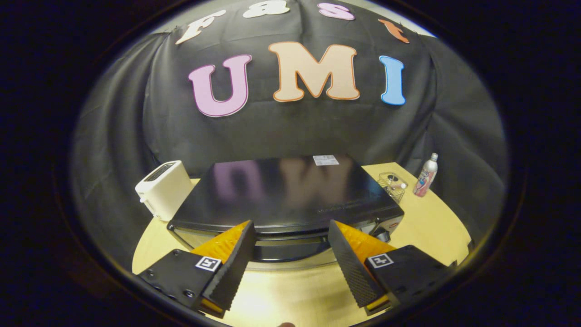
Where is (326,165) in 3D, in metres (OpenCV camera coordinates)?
(0.067, -0.009, 0.308)

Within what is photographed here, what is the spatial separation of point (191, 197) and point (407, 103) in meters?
0.98

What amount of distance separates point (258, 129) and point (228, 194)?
43.9cm

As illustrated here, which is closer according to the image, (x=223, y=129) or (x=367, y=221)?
(x=367, y=221)

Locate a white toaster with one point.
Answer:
(163, 189)

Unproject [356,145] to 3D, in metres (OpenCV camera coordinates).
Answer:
(0.300, -0.132, 0.670)

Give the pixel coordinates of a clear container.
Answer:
(394,184)

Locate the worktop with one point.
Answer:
(435, 227)

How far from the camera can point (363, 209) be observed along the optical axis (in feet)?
0.61

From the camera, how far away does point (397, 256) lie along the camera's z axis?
5.9 centimetres

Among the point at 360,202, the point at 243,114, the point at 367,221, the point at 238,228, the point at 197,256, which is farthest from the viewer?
the point at 243,114

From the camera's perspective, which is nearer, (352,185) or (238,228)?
(238,228)

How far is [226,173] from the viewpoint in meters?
0.29

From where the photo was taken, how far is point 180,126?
0.55m

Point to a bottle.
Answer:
(425, 175)

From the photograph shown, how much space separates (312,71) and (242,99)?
1.016 ft

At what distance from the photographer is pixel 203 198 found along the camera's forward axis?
221 mm

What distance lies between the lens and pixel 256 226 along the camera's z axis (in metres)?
0.17

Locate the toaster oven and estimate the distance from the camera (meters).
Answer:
[286,195], 0.225 meters

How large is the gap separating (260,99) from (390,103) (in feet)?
2.02

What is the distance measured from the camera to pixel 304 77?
0.48 m

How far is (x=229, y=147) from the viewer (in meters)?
0.63
